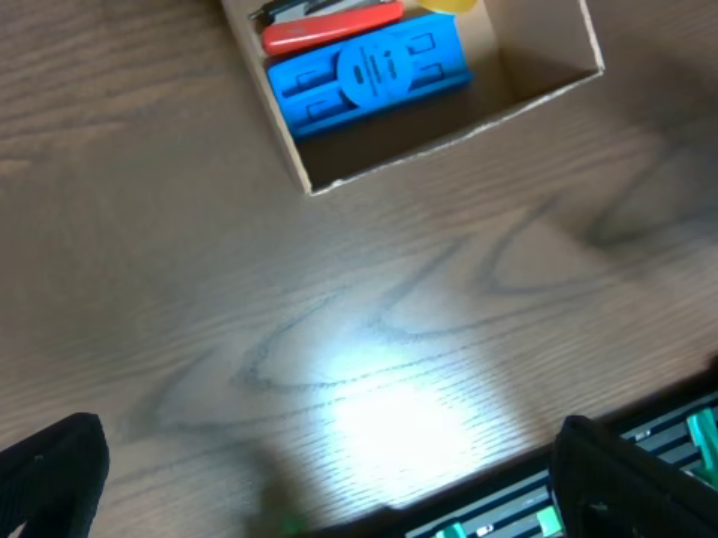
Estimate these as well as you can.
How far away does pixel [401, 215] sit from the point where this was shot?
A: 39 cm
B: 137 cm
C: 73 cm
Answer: A
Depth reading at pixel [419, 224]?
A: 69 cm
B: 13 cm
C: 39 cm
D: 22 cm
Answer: C
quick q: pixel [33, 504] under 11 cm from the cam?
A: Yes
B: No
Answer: A
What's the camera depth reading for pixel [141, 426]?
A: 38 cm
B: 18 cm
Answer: A
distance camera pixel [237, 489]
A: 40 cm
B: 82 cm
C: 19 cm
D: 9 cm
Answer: A
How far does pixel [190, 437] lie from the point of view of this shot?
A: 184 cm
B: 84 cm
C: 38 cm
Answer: C
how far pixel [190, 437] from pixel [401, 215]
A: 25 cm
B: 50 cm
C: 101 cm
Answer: A
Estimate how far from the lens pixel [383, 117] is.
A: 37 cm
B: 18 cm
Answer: A
